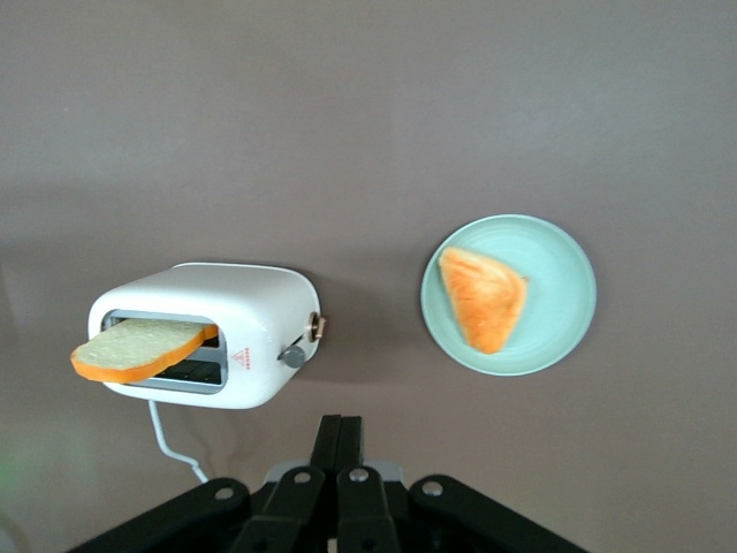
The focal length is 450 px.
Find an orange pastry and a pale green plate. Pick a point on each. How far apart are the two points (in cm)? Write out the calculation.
Orange pastry: at (481, 297), depth ≈ 52.0 cm
Pale green plate: at (570, 287), depth ≈ 52.7 cm
Gap in the image plane ≈ 10.9 cm
Depth gap = 52.7 - 52.0 = 0.7 cm
Distance = sqrt(gap in the image plane^2 + depth gap^2) = sqrt(10.9^2 + 0.7^2) = 10.9 cm
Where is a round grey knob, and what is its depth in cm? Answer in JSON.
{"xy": [294, 356], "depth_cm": 46.5}
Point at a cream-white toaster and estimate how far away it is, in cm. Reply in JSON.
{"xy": [253, 317], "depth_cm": 44.7}
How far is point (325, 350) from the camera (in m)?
0.614
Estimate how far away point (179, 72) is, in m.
0.571
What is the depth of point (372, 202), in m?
0.559
